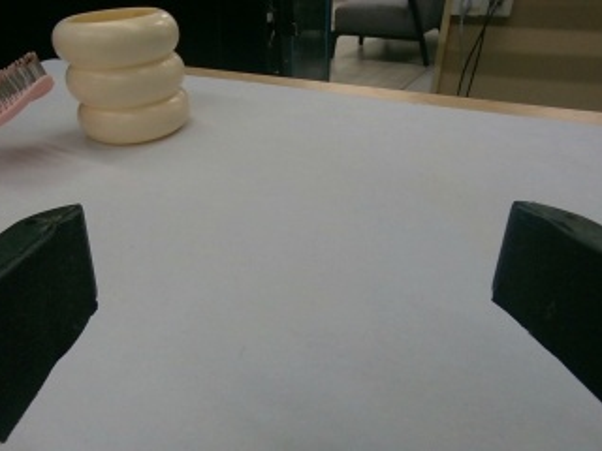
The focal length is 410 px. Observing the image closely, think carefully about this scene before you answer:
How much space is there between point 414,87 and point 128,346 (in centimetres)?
286.6

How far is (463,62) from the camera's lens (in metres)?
1.407

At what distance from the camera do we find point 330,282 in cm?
20.1

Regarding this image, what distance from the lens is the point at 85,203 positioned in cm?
27.0

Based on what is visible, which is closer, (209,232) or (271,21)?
(209,232)

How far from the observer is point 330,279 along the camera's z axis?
0.203 metres

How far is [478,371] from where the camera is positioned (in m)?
0.159

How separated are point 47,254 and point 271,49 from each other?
1.701m

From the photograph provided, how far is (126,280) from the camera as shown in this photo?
206 mm

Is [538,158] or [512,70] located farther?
[512,70]

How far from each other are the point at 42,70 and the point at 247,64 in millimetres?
1359

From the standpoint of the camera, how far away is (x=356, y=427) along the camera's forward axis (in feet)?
0.463

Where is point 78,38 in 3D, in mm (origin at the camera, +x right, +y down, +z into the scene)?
(-172, -144, 298)

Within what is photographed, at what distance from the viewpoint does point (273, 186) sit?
0.284m

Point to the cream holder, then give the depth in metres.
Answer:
(123,76), 0.316 metres

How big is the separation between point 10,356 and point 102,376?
111mm

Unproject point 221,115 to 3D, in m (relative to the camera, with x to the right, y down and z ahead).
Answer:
(-0.082, -0.112, 0.410)

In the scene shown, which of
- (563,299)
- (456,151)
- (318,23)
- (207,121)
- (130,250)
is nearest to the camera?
(563,299)
